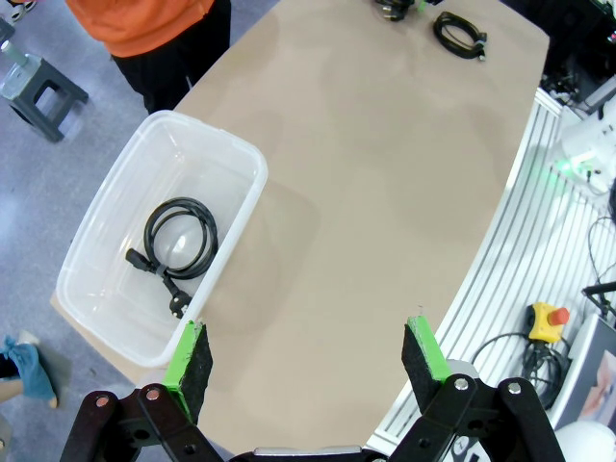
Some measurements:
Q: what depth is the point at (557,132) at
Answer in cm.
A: 77.5 cm
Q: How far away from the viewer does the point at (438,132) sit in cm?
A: 59.6 cm
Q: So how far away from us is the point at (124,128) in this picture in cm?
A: 155.4 cm
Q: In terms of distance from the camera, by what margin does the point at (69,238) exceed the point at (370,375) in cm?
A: 93.7 cm
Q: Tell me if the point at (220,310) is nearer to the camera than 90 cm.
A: yes
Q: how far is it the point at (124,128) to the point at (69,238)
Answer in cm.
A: 61.6 cm
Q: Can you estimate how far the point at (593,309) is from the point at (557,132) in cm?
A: 49.7 cm
